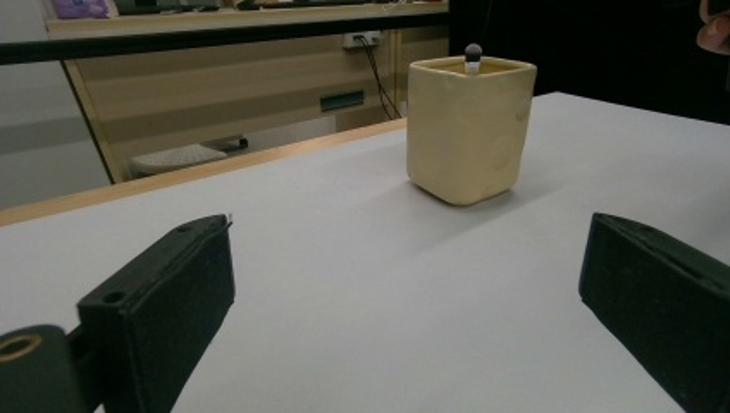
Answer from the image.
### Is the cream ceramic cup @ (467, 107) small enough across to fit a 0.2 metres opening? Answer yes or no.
yes

